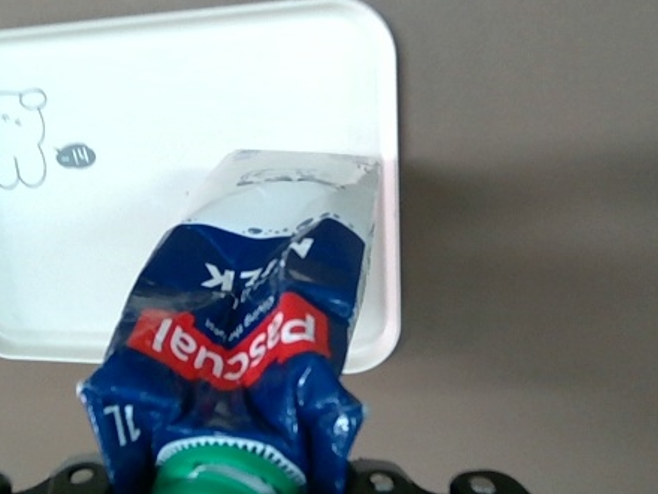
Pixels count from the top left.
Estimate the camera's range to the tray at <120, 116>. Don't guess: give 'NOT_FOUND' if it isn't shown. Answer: Estimated at 34.7 centimetres.
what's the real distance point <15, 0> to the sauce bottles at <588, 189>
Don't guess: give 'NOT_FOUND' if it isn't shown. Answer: NOT_FOUND
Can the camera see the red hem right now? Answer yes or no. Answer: No
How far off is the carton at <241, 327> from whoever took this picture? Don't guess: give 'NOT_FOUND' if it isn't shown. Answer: Depth: 13.7 centimetres.
